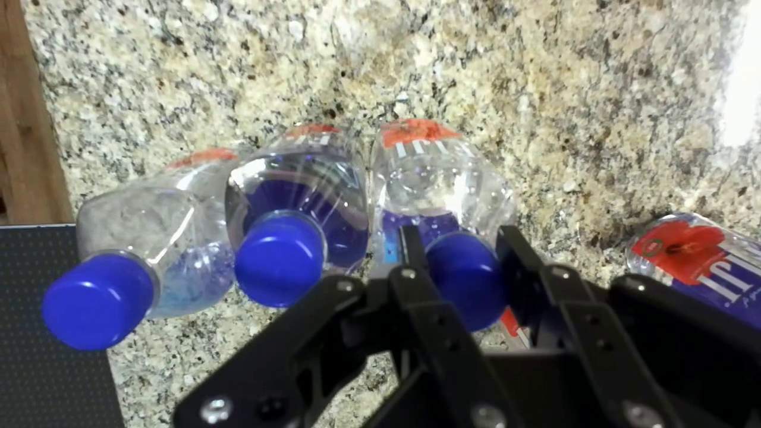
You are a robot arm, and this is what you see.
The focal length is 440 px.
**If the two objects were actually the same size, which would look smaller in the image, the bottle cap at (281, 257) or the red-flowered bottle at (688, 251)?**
the red-flowered bottle

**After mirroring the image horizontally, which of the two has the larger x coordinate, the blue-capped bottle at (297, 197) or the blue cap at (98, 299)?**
the blue cap

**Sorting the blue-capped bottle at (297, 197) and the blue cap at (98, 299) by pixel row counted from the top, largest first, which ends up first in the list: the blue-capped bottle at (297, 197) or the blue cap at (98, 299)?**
the blue cap

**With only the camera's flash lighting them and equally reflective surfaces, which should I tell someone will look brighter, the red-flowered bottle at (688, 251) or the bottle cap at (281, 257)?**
the bottle cap

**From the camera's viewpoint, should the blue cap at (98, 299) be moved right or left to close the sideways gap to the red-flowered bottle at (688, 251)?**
right

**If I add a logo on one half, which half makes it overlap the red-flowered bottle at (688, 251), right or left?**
right

